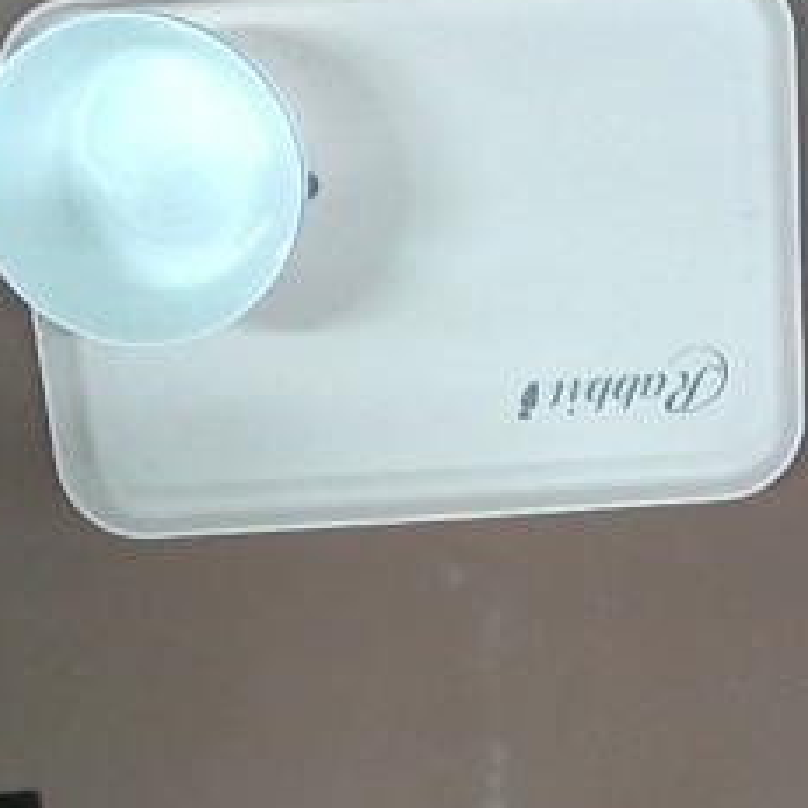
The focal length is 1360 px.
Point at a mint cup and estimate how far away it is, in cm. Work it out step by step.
Location: (134, 176)
Edge pixels: (136, 12), (136, 344)
Apparent size = 344 − 12 = 332 px
Actual size ≈ 12.1 cm
Depth = focal length × actual size / apparent size = 1360 × 12.1 / 332 = 49.6 cm
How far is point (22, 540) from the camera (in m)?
0.568
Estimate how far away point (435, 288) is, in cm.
54.5
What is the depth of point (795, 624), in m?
0.583
